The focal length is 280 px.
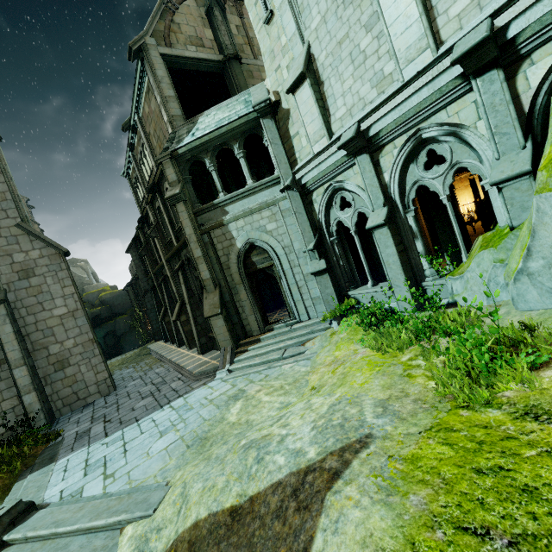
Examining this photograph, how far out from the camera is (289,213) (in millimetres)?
11156

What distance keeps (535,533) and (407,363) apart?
3.44 m

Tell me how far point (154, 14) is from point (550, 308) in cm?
1877

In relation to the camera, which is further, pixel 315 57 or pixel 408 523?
pixel 315 57

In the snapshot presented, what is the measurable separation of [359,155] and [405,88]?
1.98 metres

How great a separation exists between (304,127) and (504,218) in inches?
256

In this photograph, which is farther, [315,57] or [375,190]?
[315,57]

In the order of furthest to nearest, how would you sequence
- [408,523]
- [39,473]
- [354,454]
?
[39,473] > [354,454] > [408,523]

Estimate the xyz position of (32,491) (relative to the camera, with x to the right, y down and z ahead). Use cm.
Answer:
(-626, 553, 709)

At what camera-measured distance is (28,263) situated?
13.2 m

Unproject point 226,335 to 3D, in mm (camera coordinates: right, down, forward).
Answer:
(-2069, 2465, 11516)

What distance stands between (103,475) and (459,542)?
766cm

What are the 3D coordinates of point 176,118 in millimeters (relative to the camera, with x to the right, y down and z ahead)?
(-4692, -7414, 13000)

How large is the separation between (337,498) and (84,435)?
1049 centimetres

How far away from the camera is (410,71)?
6492 millimetres

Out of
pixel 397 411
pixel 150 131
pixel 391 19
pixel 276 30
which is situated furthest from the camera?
pixel 150 131

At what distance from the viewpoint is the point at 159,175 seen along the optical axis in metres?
13.1

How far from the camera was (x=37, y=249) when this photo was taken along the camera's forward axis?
13438 millimetres

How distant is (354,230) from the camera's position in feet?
32.4

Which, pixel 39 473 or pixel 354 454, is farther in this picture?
pixel 39 473

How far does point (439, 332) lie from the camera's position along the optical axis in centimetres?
622

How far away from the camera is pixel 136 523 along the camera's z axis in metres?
4.80

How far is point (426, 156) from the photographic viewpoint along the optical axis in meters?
7.36
